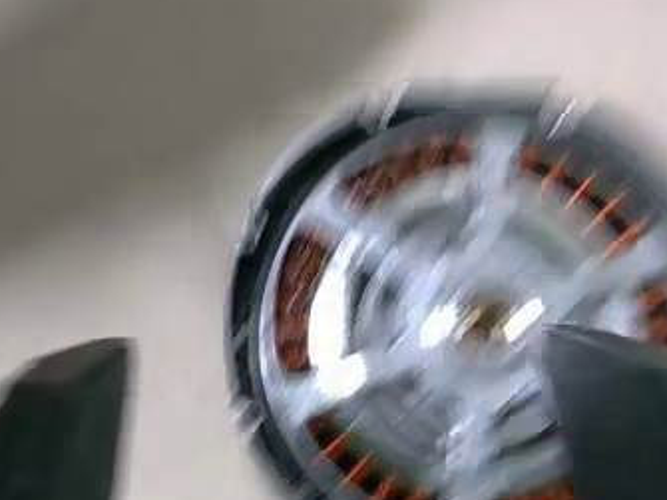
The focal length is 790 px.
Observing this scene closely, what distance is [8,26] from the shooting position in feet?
0.690

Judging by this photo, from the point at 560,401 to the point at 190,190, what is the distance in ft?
0.380

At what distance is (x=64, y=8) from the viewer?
0.212m

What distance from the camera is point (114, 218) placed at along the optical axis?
0.194 meters

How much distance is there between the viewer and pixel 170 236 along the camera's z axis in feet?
0.630

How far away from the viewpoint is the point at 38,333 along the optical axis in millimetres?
186

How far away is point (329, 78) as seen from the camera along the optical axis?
20.0 centimetres

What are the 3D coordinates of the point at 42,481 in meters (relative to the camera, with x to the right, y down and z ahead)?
(-0.026, 0.020, 0.066)

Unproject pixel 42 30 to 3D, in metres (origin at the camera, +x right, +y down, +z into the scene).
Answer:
(-0.080, -0.060, 0.210)

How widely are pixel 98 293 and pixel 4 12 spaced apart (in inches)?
3.43

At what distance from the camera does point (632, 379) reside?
0.289ft

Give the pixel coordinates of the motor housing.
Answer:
[478,325]

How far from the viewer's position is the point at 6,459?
67mm
